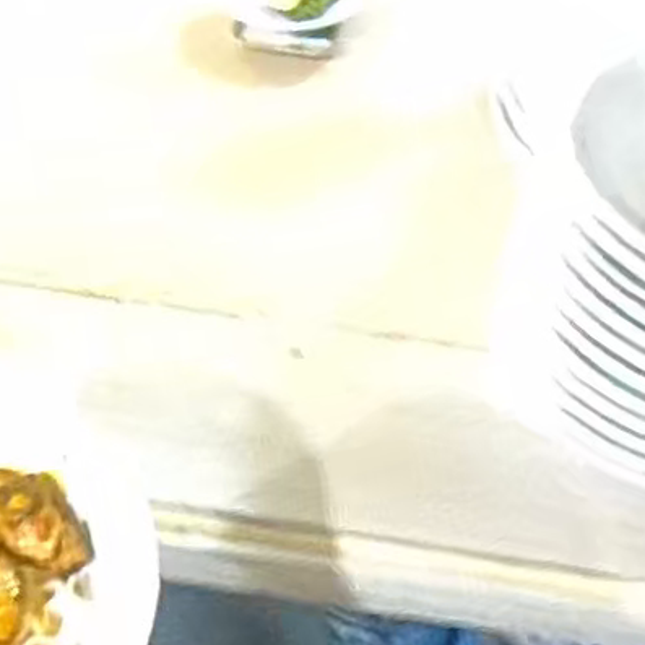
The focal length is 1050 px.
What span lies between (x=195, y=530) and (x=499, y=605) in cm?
17.8

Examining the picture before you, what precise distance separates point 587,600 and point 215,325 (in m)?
0.280

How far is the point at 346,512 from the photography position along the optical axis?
1.910ft

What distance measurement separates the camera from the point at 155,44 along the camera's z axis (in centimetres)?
90.0

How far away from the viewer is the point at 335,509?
0.583m

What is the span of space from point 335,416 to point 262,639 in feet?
1.083

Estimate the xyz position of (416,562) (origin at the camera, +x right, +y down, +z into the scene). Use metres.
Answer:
(0.053, 0.135, 0.584)

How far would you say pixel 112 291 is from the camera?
686mm

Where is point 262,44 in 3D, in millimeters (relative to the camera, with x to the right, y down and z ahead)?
(-49, -226, 872)

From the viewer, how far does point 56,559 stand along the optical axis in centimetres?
42.9

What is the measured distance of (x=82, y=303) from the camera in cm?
67.5

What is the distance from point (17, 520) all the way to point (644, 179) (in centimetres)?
34.2

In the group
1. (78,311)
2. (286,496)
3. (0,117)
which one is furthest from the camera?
(0,117)

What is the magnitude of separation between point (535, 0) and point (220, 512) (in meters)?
0.457

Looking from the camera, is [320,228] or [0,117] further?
[0,117]

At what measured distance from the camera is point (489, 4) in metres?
0.814

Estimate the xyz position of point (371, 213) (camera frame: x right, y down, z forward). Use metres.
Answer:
(0.032, -0.072, 0.706)

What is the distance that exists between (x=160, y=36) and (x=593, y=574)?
580 mm

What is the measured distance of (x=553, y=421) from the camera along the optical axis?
58.8 centimetres

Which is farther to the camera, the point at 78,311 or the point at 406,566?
the point at 78,311

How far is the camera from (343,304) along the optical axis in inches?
26.53

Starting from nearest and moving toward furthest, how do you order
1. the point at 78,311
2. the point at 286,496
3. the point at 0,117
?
1. the point at 286,496
2. the point at 78,311
3. the point at 0,117

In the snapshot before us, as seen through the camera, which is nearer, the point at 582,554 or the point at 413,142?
the point at 582,554
